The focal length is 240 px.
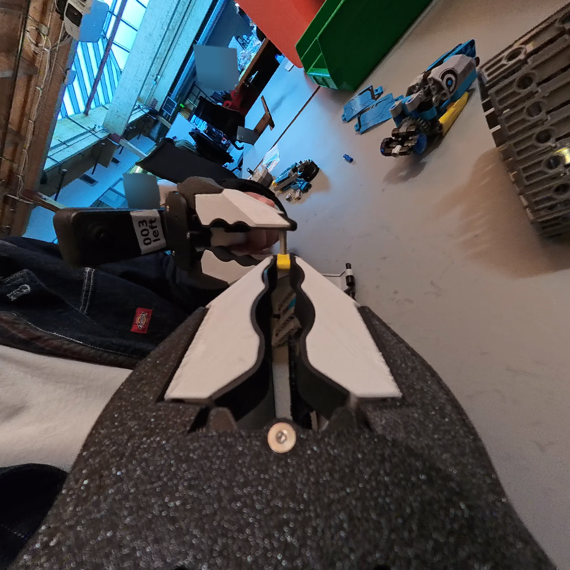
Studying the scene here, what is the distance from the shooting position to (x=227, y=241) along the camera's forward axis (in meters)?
0.228

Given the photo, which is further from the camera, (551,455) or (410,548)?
(551,455)

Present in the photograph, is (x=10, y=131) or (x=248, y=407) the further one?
(x=10, y=131)

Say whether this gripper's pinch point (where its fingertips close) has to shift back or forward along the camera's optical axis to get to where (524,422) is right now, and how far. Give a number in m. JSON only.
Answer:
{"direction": "back", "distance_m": 0.042}

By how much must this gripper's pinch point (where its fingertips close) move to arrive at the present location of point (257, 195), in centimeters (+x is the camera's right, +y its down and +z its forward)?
(-2.5, -6.8, 7.1)

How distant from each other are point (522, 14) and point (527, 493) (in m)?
0.377

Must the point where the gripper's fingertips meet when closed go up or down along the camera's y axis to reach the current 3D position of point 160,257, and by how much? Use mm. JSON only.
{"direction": "up", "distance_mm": 38}

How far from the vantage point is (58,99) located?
12.618 feet

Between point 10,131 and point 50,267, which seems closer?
point 50,267

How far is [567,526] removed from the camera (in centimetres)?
9.1

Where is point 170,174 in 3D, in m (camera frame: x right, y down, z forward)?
(-0.530, -0.513, 1.105)

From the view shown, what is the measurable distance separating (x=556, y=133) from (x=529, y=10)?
243 millimetres

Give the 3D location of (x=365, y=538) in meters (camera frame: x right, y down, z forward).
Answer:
(0.013, 0.041, 0.039)

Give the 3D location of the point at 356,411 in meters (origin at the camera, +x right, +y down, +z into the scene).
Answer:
(0.018, 0.033, 0.062)

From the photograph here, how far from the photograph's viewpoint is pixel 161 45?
185.69 inches

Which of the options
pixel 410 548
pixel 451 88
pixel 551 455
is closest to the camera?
pixel 410 548

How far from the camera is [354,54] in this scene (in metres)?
0.390

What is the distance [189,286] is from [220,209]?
10.65 inches

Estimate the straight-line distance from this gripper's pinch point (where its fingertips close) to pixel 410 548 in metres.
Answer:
0.129

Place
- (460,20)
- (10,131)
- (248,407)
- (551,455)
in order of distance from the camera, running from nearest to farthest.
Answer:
1. (248,407)
2. (551,455)
3. (460,20)
4. (10,131)

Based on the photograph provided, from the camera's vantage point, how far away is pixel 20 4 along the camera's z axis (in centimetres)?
321.7

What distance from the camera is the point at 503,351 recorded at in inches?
4.98

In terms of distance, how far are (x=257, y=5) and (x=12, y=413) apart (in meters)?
0.974

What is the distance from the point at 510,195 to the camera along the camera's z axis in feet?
0.522

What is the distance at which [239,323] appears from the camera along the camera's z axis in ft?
0.286

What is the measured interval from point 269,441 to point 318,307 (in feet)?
0.173

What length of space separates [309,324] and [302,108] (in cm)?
73.7
